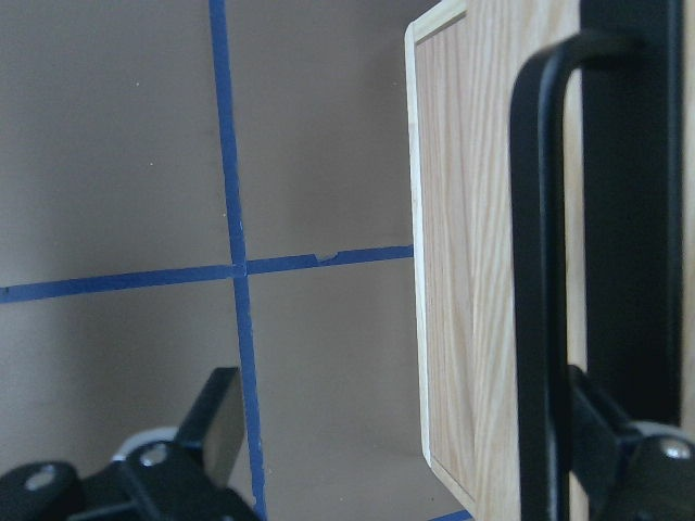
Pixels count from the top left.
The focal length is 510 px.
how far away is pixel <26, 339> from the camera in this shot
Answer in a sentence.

The distance between the lens and pixel <26, 339> is 30.8 centimetres.

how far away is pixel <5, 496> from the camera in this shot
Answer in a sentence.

The distance between the lens and pixel <5, 496> is 8.8 centimetres.

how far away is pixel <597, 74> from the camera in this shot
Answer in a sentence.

The distance between the lens and pixel <597, 74> is 13.7 centimetres.

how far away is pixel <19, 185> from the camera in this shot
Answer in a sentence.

The distance between the lens and pixel <19, 185> is 29.5 centimetres.

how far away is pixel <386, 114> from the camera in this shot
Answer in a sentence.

The distance between the lens and pixel <386, 114> is 35.7 centimetres.

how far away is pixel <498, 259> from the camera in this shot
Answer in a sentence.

The distance between the lens and pixel <498, 259> is 26.2 centimetres.

